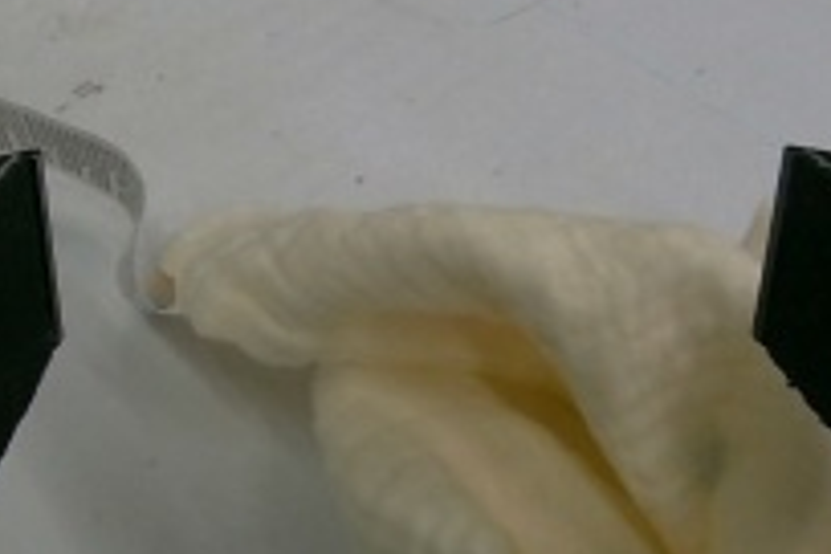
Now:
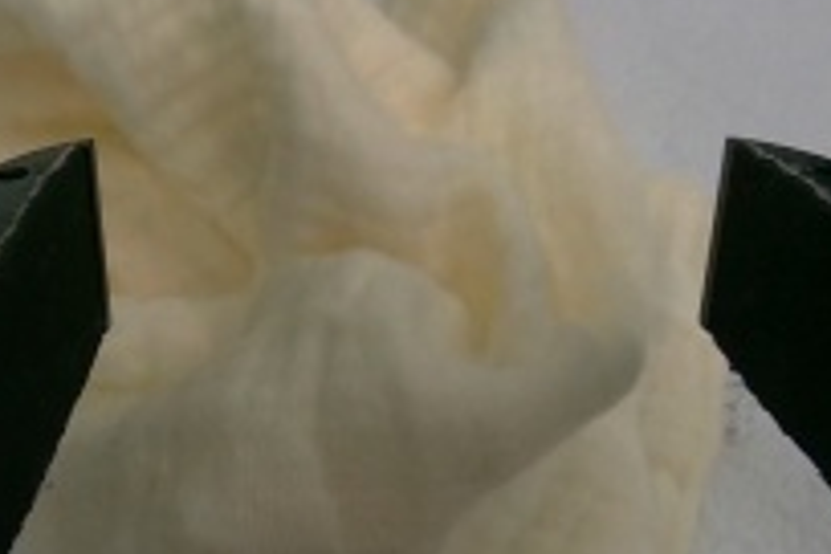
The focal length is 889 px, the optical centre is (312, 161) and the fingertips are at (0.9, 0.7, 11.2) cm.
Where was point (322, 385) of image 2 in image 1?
out of view
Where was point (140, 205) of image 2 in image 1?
[536, 469]
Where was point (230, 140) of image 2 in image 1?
[685, 438]
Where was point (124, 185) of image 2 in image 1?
[516, 445]
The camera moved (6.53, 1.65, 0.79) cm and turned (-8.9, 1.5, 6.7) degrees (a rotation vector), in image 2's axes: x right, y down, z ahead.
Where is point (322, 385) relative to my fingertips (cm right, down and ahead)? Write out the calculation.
Same point in image 1: out of view, so can't triangulate
Estimated depth ≈ 9.5 cm
Right of the camera = (x − centre x) × depth ÷ focal length = (322 − 312) × 9.5 ÷ 889 = 0.1 cm
Down from the camera = (y − centre y) × depth ÷ focal length = (385 − 161) × 9.5 ÷ 889 = 2.4 cm
Offset = (right, down, depth) − fingertips = (0.1, 2.4, 9.5) − (0.9, 0.7, 11.2) = (-0.8, 1.7, -1.7) cm
Would closing now pinch that exact spot? maybe
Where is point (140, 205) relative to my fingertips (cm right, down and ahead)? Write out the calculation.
Same point in image 1: (536, 469)
Lens distortion: small
With the camera's turn undone = (536, 469) rotated by (8.9, -1.5, -6.7) degrees = (528, 295)
Shift in x = 528 − 140 = 388 px
Pixels from centre = 528 − 312 = 216 px
Depth = (focal length × move right − pixels from centre × move ahead) ÷ shift = (889 × 6.53 − 216 × 0.79) ÷ 388 = (5805.17 − 170.64) ÷ 388 = 5634.53 ÷ 388 = 14.5 cm
Right of the camera = (x − centre x) × depth ÷ focal length = (140 − 312) × 14.5 ÷ 889 = -2.8 cm
Down from the camera = (y − centre y) × depth ÷ focal length = (205 − 161) × 14.5 ÷ 889 = 0.7 cm
Offset = (right, down, depth) − fingertips = (-2.8, 0.7, 14.5) − (0.9, 0.7, 11.2) = (-3.7, 0.0, 3.3) cm
Would closing now pinch that exact spot? no
